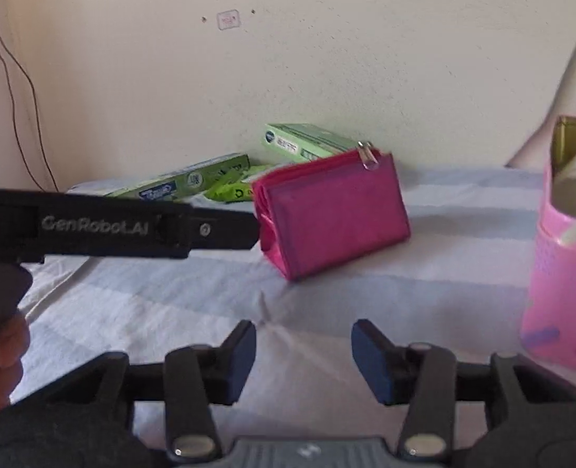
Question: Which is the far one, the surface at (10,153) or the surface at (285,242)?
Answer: surface at (10,153)

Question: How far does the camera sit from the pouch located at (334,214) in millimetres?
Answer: 250

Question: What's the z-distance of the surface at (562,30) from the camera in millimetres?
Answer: 300

